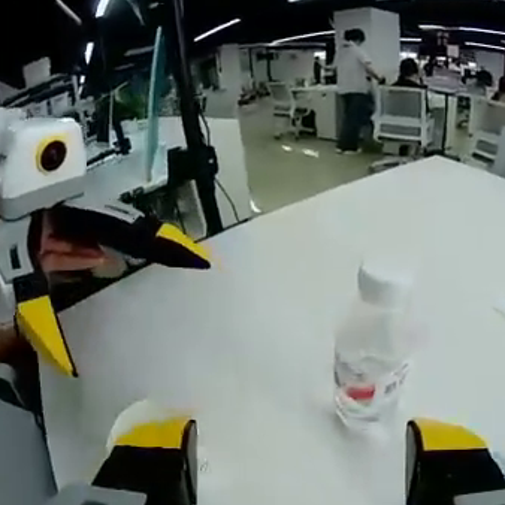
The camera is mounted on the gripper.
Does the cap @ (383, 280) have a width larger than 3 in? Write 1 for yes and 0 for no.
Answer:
0
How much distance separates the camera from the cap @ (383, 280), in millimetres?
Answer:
168
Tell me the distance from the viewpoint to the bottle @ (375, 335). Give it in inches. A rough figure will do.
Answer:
7
